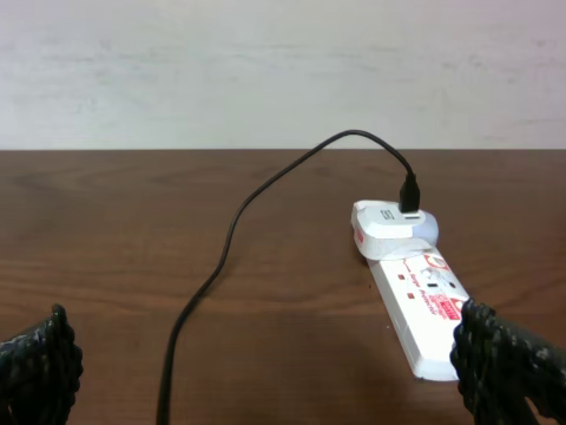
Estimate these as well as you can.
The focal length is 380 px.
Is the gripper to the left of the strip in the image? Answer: yes
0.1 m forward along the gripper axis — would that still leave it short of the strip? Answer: yes
